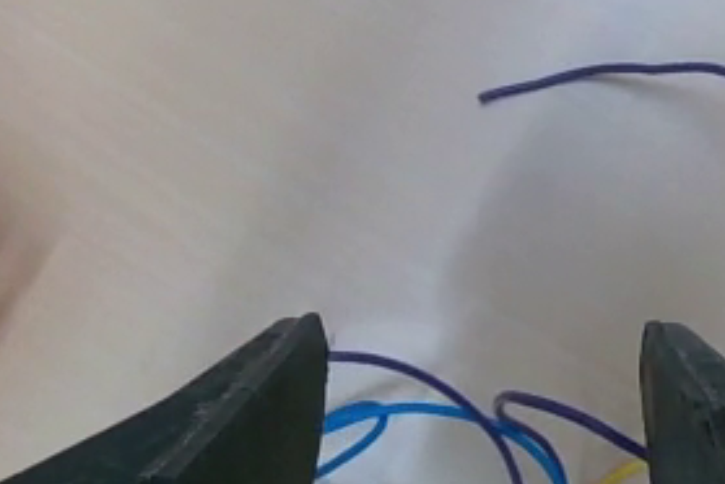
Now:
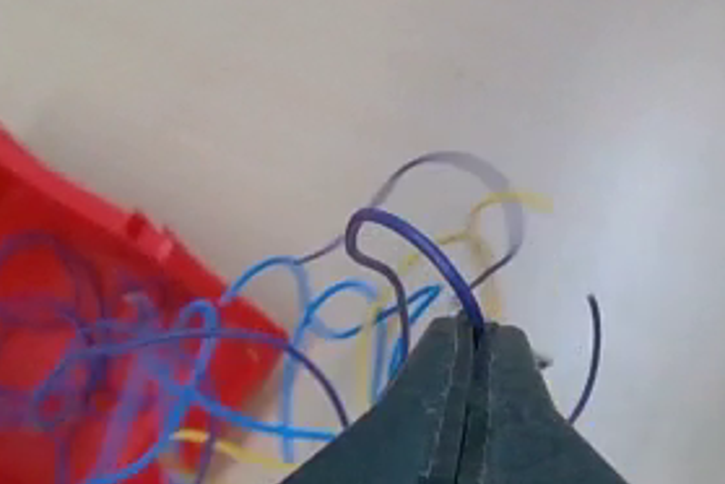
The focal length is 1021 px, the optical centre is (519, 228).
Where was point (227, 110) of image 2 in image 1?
out of view
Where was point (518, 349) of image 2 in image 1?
on the gripper
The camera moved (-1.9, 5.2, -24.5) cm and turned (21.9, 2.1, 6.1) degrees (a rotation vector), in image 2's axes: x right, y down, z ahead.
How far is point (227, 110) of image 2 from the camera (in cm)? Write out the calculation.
Match in image 1: out of view, so can't triangulate
Depth by eye ≈ 49.1 cm
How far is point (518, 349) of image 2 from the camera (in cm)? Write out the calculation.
Match in image 1: it moves with the camera, so can't triangulate
Depth by eye ≈ 12.8 cm
